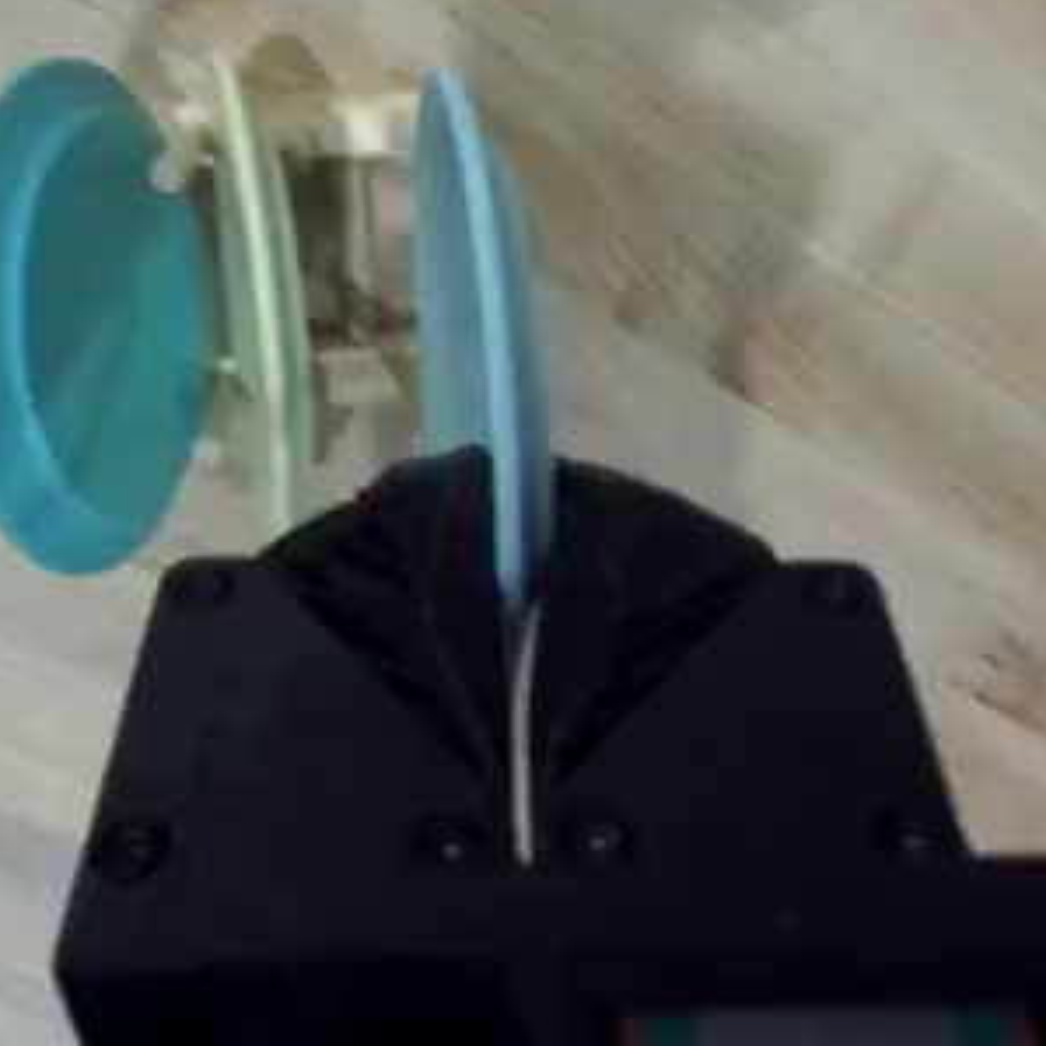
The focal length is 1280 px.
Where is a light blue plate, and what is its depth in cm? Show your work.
Location: (78, 362)
Endpoints: (75, 61), (75, 571)
Size in pixels = 571 - 61 = 510 px
True size ≈ 10.9 cm
Depth = focal length × true size / size in pixels = 1280 × 10.9 / 510 = 27.4 cm
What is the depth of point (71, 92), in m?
0.272
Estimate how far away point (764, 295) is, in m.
0.378
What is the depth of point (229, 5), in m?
0.333
